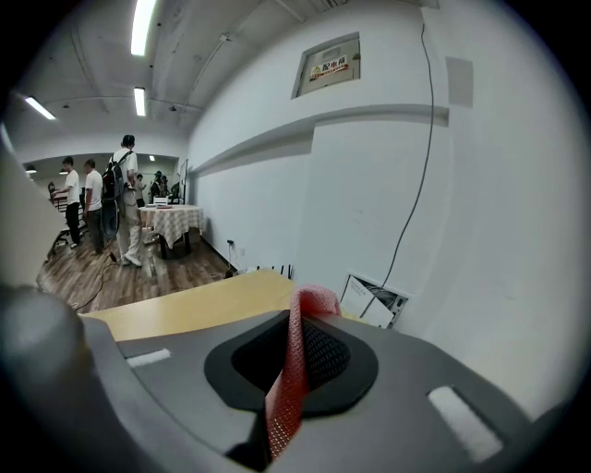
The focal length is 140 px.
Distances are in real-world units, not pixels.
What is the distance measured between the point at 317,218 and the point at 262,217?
602mm

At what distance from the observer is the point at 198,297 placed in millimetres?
276

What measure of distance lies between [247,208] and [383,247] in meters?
1.211

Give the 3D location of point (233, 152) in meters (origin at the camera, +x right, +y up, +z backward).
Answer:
(-0.702, 0.998, -1.364)

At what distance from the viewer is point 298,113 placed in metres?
0.667

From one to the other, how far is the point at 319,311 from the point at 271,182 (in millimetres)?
1123

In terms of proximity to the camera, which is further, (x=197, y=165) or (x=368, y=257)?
(x=197, y=165)

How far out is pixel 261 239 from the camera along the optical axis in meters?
1.215

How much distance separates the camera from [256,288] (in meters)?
0.358

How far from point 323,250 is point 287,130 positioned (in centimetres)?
83.4

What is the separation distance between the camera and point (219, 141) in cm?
142.3

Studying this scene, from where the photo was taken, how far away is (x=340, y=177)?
62.0 centimetres

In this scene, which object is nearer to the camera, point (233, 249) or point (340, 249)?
point (340, 249)

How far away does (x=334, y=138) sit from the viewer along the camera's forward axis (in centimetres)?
60.1

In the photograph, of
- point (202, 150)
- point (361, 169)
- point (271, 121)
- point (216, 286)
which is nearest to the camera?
point (216, 286)

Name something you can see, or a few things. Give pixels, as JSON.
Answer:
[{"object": "cloth", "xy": [295, 356]}]

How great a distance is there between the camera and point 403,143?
414 millimetres

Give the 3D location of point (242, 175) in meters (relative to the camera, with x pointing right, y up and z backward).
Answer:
(-0.552, 0.679, -1.344)
